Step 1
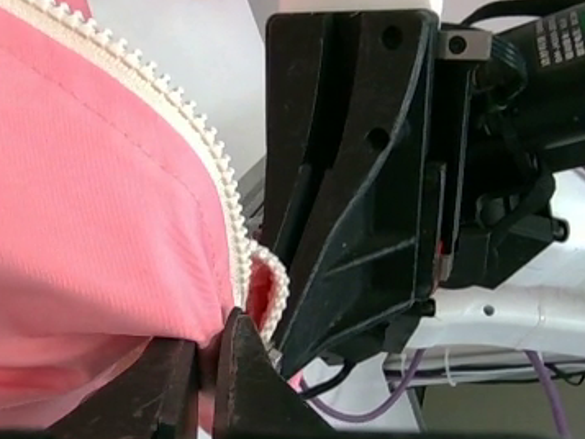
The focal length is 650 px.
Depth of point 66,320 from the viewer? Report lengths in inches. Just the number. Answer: 4.6
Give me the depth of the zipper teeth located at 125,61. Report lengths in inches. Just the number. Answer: 4.8
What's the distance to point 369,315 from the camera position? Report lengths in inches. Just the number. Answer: 8.8
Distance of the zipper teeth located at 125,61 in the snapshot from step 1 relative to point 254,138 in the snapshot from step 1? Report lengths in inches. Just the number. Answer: 20.2
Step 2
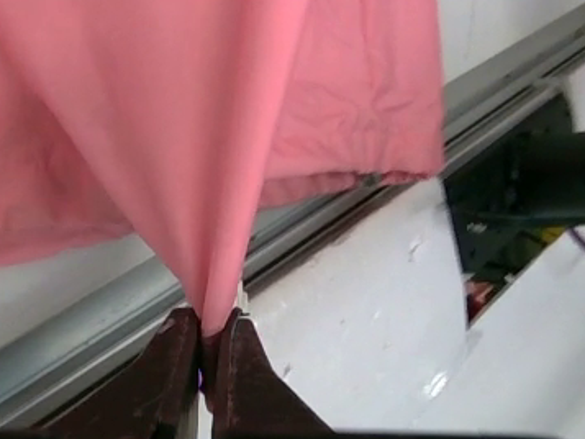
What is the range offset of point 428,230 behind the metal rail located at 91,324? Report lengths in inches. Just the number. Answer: 6.5
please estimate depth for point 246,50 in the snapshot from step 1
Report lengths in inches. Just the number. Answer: 25.8
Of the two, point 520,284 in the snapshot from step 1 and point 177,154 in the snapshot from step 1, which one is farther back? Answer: point 520,284 in the snapshot from step 1
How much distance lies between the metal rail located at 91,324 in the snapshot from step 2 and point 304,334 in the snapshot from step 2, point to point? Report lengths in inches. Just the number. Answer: 4.9
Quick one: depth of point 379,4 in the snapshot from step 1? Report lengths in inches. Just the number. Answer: 9.1
